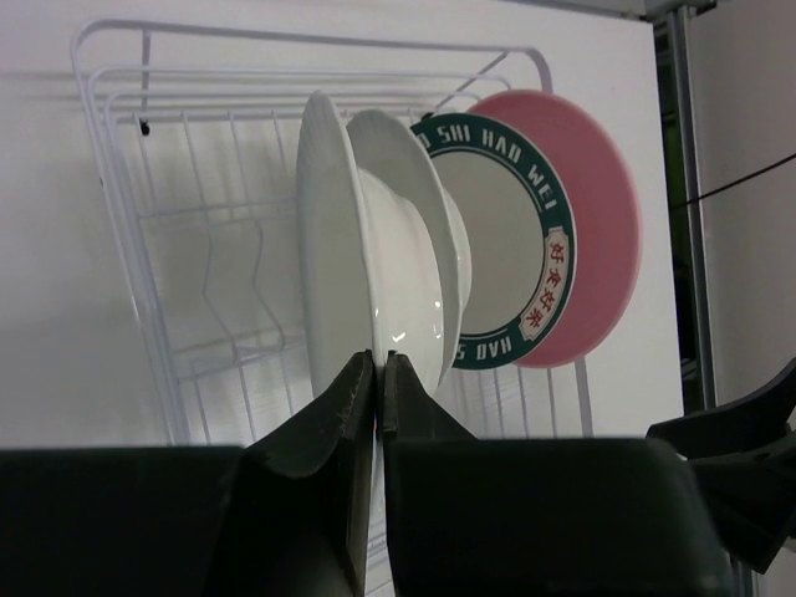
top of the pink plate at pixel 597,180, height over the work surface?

197 millimetres

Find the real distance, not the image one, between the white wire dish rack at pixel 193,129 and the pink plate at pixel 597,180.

271 millimetres

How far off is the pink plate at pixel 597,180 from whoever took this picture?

289 millimetres

